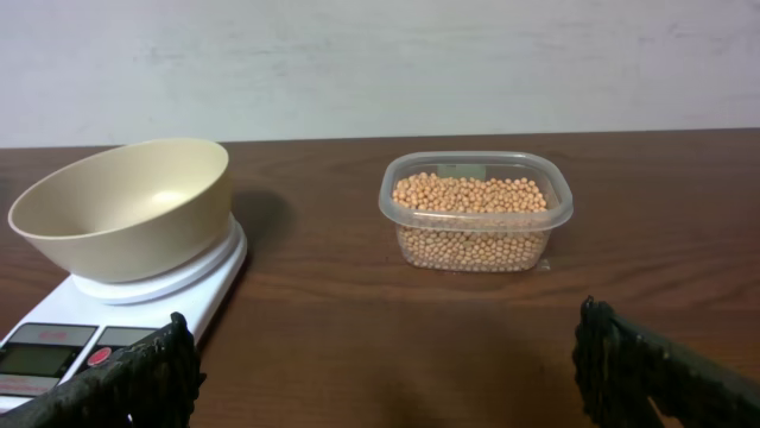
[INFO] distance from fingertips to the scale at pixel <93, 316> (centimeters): 31.6
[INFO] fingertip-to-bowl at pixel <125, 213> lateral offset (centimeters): left 25.7
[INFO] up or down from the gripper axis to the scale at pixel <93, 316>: down
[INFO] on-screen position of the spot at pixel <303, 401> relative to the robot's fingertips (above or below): below
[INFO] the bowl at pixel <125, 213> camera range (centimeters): 38.8
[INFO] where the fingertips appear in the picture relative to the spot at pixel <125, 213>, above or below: below
